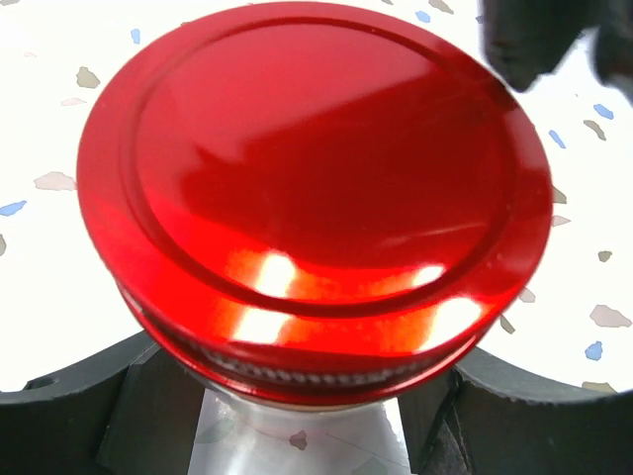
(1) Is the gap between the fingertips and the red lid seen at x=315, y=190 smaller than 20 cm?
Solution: Yes
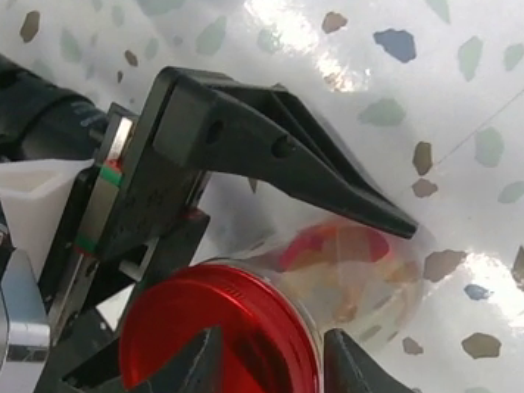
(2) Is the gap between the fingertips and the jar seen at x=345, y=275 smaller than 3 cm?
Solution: No
